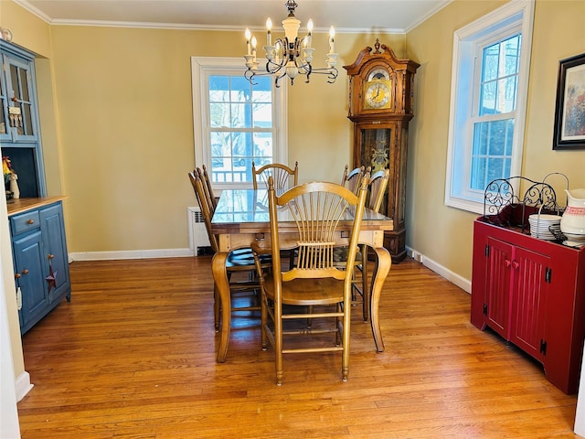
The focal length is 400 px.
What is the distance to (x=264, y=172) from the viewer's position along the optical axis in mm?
4406

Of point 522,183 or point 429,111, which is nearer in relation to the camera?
point 522,183

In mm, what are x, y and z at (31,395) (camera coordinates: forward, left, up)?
(2023, 1315, -887)

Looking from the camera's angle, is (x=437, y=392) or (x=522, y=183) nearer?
(x=437, y=392)

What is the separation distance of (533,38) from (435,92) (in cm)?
128

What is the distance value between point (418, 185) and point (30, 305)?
3642 millimetres

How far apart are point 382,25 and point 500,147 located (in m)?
1.99

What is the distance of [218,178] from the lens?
461 cm

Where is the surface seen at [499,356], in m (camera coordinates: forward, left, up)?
(2.37, -1.22, -0.81)

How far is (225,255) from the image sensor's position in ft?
7.42

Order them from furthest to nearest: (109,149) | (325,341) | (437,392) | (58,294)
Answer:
1. (109,149)
2. (58,294)
3. (325,341)
4. (437,392)

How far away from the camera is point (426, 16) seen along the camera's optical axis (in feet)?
13.0

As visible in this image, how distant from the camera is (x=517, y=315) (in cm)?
231

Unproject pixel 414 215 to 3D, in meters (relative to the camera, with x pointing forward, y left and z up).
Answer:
(4.44, -1.35, 0.05)

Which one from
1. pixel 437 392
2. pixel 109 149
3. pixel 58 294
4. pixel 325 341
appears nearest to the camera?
pixel 437 392

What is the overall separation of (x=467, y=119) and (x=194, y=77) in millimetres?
2798

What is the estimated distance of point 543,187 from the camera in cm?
252

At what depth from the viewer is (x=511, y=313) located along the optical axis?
2359mm

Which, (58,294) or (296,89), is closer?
(58,294)

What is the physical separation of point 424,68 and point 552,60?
1.74 m

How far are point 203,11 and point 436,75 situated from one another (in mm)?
2311

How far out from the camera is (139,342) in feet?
8.48

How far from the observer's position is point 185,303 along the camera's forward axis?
3242 mm
